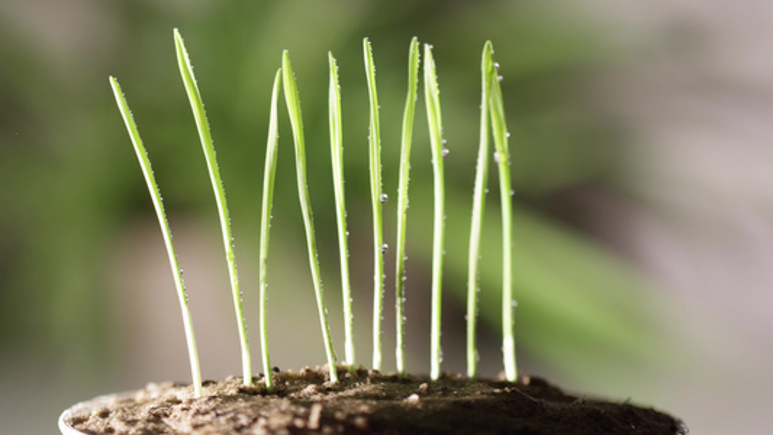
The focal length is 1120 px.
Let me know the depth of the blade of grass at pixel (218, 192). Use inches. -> 9 in.
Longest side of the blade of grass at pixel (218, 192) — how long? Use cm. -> 7 cm.
